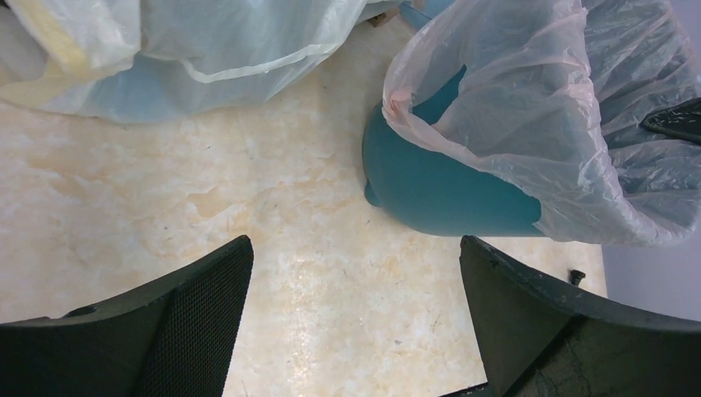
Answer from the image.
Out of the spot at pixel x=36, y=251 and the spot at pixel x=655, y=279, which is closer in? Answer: The spot at pixel x=36, y=251
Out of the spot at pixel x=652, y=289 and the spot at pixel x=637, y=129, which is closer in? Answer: The spot at pixel x=637, y=129
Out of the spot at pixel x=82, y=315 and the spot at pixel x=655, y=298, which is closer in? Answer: The spot at pixel x=82, y=315
